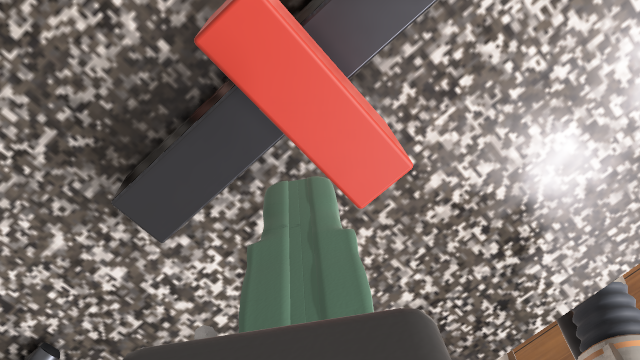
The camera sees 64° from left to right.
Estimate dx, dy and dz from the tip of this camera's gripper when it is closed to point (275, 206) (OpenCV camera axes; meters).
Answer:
(-0.007, 0.000, -0.021)

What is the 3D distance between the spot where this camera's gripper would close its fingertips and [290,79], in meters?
0.05

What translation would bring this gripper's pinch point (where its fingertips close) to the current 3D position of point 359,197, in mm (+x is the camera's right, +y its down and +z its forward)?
(23, 0, 47)

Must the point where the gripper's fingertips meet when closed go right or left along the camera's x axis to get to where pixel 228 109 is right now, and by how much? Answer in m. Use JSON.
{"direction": "left", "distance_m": 0.039}

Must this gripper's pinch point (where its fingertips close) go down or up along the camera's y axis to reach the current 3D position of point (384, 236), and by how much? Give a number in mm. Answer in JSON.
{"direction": "down", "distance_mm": 29}

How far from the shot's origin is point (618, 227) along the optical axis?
34.8 centimetres

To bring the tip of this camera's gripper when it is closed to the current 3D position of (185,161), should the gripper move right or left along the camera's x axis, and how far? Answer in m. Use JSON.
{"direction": "left", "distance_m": 0.063}

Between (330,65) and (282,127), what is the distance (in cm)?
3.5

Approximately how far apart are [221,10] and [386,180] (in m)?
0.09

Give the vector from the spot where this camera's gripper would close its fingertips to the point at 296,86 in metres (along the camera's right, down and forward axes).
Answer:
(-0.003, -0.042, 0.025)

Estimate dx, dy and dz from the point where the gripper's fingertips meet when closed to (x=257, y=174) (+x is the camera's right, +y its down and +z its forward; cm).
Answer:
(-3.1, -1.1, 13.8)

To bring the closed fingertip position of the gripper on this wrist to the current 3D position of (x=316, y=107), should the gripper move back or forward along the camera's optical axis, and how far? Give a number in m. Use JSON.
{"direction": "forward", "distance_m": 0.029}

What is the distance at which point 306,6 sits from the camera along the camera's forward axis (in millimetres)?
265

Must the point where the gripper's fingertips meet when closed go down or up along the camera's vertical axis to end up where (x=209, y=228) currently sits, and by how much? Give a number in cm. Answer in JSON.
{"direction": "down", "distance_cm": 2.3}

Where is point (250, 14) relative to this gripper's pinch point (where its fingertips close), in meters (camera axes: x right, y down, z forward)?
(-0.018, -0.065, 0.012)

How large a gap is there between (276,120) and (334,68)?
0.132 ft

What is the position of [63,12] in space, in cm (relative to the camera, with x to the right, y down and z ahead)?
(-12.9, -8.4, 25.9)

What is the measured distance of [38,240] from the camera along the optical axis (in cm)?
31.1

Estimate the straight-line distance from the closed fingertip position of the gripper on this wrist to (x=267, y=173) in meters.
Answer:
0.14

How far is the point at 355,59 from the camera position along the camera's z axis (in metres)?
0.25
